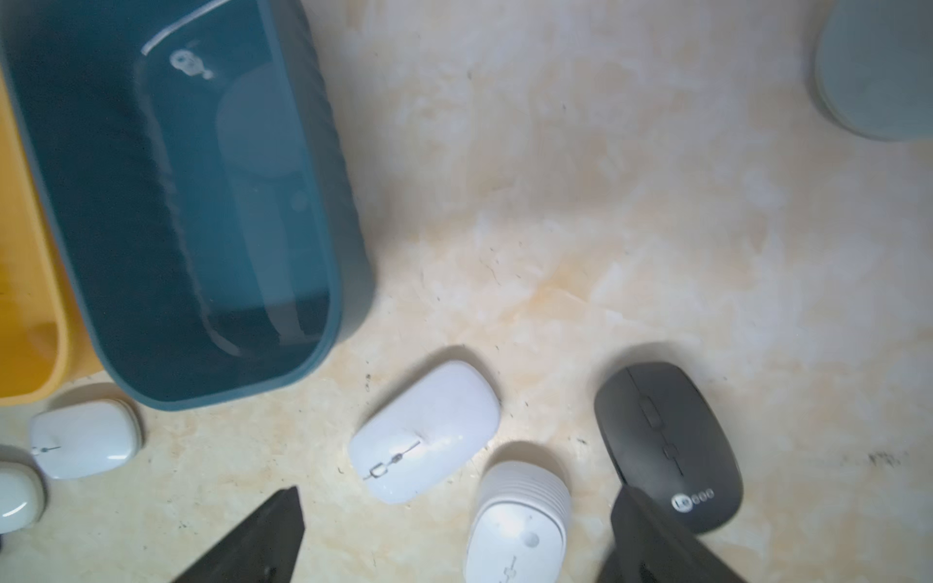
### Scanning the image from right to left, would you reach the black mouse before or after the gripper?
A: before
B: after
A

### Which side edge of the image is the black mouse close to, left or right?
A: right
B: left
A

